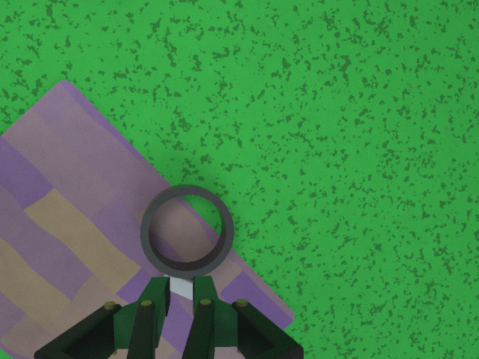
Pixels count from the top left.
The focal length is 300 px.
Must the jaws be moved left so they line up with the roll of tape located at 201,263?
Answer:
no
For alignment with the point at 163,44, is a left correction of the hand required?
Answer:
yes
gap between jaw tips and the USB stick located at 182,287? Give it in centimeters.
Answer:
approximately 15.4 cm
